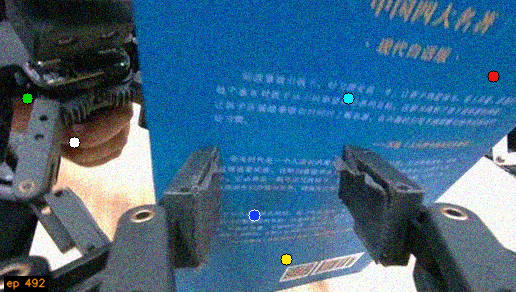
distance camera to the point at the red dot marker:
11.0 centimeters
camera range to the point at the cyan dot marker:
10.1 centimeters
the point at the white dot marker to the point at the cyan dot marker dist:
15.7 centimeters
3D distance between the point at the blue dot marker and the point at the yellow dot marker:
6.9 centimeters
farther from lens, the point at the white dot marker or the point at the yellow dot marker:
the point at the yellow dot marker
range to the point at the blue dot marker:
13.7 centimeters
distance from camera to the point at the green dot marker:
12.9 centimeters
